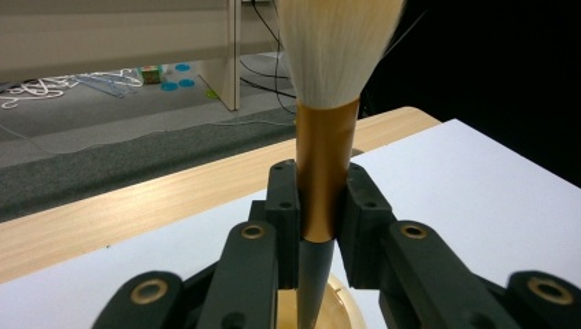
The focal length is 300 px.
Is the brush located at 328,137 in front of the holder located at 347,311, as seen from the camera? yes
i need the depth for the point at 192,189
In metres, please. 0.387
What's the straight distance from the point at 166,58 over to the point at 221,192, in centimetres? 128.9
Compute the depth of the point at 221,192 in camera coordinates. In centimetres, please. 39.0
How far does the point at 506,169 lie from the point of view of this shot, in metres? 0.462
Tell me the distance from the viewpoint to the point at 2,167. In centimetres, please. 126.9
